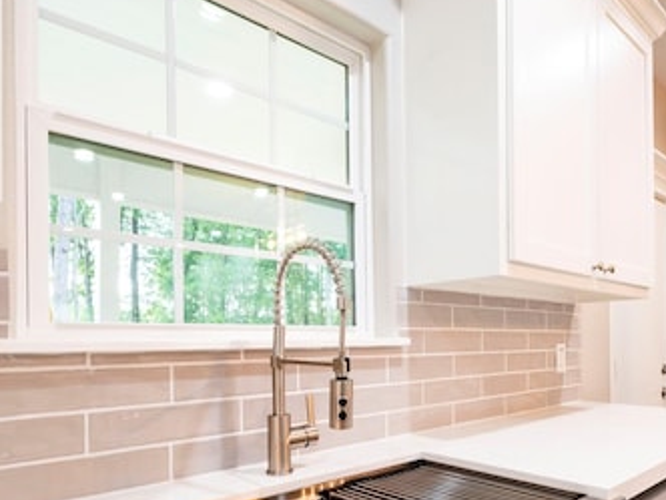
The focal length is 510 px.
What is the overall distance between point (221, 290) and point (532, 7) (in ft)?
3.68

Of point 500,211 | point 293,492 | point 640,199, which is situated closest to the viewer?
point 293,492

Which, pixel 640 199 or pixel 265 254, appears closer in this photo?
pixel 265 254

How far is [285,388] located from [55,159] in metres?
0.67

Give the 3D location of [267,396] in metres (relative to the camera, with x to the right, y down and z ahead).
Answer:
(-0.15, 0.35, 1.16)

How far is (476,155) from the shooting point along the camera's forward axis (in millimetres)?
1352

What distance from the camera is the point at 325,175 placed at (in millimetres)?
1546

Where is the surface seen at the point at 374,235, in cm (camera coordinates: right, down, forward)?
(13, -3, 156)

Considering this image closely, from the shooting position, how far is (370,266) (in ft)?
5.08

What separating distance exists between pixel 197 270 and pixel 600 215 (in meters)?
1.26

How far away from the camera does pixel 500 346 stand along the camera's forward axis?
1.77m

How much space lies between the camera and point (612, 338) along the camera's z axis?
101 inches

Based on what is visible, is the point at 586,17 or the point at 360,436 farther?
the point at 586,17

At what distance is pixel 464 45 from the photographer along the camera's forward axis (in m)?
1.42

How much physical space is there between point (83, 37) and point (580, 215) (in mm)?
1374

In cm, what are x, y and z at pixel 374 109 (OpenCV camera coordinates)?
(14, -42, 162)

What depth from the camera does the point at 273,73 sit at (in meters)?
1.46

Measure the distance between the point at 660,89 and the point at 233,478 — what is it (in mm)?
3433

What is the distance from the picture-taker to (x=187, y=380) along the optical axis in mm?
1048

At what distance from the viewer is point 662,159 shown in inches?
109

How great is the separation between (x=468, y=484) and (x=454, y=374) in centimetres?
58

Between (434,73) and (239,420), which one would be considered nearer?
(239,420)

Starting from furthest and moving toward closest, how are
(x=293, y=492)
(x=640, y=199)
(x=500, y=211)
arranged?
(x=640, y=199)
(x=500, y=211)
(x=293, y=492)
